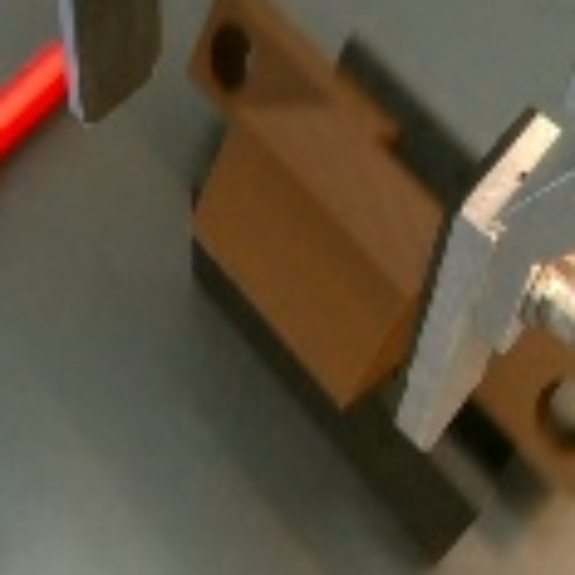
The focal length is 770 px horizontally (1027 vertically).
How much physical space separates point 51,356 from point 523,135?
8.17 inches

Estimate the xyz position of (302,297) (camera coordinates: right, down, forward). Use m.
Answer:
(0.004, 0.002, 0.208)

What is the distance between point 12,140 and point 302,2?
0.449ft

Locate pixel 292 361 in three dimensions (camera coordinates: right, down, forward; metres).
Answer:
(0.001, 0.019, 0.270)

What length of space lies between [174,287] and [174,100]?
68 mm

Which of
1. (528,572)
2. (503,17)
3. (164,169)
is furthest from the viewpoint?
(503,17)

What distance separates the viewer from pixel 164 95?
329 mm

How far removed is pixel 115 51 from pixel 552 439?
0.172 m

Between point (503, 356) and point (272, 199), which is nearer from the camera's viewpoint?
point (272, 199)

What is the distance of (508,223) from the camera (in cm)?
10.8

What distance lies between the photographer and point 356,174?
0.758 ft

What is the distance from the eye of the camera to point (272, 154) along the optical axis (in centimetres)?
20.7

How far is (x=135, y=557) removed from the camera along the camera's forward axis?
0.255 meters

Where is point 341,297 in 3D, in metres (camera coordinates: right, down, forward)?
(0.014, 0.002, 0.202)

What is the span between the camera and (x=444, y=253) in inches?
4.48

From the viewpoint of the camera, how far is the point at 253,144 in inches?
8.22

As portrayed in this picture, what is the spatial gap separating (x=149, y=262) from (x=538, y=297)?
0.204 meters

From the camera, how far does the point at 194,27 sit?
344mm

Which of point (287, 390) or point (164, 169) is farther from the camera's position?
point (164, 169)

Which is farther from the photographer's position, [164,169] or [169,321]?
[164,169]

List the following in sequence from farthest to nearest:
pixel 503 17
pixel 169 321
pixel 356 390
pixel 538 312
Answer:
pixel 503 17 → pixel 169 321 → pixel 356 390 → pixel 538 312

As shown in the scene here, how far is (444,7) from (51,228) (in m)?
0.190

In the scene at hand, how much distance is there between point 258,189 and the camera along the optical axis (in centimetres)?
21.0
